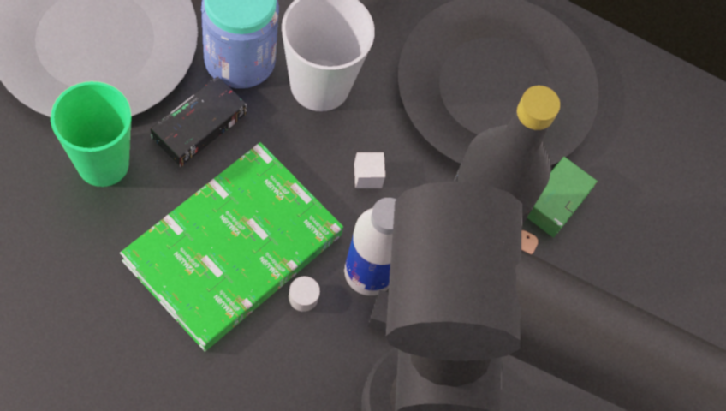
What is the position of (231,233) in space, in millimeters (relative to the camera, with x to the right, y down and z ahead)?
(-129, 27, 1099)

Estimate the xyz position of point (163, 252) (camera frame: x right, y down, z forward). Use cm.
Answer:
(-19.3, 4.5, 108.4)

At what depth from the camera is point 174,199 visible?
113.1 cm

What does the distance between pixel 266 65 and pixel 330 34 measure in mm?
74

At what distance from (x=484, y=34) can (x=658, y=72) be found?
0.201m

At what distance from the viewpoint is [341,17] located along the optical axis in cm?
114.2

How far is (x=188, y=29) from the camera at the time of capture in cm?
119.0

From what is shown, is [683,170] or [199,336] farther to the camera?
[683,170]

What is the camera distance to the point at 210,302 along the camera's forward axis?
3.509 ft

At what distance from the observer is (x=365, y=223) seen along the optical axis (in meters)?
1.009

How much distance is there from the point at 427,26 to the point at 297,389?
1.390ft

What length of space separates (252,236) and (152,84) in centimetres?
20.2

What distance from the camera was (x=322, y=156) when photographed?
3.829ft

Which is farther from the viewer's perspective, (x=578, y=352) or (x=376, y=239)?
(x=376, y=239)

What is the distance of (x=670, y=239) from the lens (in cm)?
117.2

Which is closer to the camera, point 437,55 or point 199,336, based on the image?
point 199,336

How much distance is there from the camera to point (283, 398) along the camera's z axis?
3.491ft
